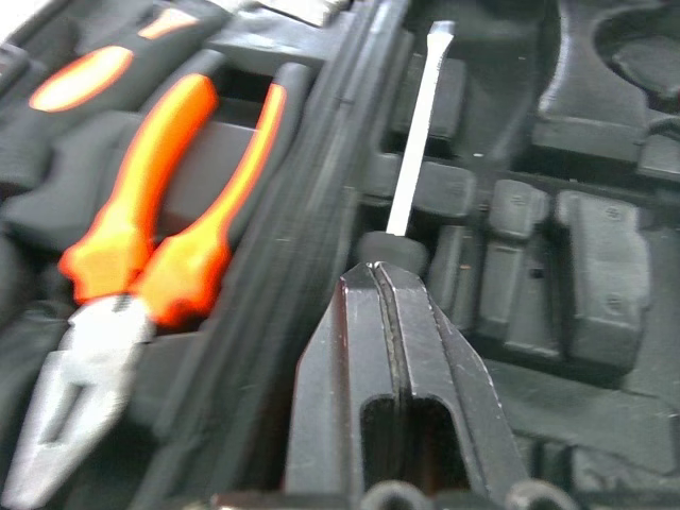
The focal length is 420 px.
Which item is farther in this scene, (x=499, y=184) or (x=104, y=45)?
(x=104, y=45)

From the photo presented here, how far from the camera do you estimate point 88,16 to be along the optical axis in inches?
6.83

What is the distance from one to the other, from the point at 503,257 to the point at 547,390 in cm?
3.7

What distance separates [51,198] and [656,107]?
0.667 ft

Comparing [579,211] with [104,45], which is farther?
[104,45]

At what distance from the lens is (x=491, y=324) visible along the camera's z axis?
0.108m

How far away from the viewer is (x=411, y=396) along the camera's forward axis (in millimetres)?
59

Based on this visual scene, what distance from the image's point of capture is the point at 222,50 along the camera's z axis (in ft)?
0.528

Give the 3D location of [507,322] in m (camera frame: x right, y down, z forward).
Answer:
(0.043, 0.017, 0.107)

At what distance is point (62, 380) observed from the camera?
3.90 inches

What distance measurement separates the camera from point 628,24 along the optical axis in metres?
0.168

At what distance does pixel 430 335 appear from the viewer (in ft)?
0.222

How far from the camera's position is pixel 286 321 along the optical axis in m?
0.100

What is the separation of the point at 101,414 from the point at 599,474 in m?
0.112

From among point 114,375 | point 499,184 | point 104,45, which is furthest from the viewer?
point 104,45

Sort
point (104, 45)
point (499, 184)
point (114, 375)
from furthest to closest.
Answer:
point (104, 45) > point (499, 184) > point (114, 375)

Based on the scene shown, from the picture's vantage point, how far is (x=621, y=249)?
11.2 centimetres

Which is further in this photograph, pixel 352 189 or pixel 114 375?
pixel 352 189

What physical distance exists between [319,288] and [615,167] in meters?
0.108

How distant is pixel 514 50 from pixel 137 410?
0.611 ft

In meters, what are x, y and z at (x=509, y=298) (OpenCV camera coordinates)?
(0.045, 0.011, 0.110)

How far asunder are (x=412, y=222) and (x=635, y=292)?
0.198 feet

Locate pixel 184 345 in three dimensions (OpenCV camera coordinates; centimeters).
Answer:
(-3.8, 2.1, 10.2)
